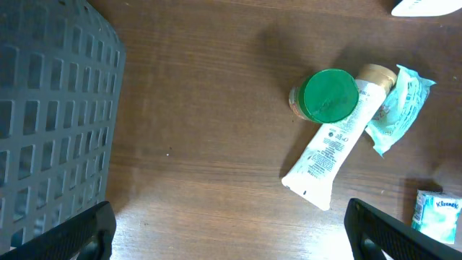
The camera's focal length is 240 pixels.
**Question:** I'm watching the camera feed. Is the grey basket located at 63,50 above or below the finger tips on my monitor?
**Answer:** Above.

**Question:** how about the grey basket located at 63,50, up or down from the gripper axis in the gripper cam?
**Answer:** Up.

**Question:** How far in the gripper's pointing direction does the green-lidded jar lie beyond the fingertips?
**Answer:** 195 mm.

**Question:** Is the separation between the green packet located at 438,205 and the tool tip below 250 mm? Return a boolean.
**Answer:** False

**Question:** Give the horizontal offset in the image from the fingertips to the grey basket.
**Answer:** Left: 147 mm.

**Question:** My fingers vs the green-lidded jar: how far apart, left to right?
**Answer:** Right: 108 mm.

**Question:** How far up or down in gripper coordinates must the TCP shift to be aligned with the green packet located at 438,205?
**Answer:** Down: 178 mm.

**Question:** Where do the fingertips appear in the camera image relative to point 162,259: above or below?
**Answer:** Above.

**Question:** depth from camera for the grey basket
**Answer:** 203 mm.

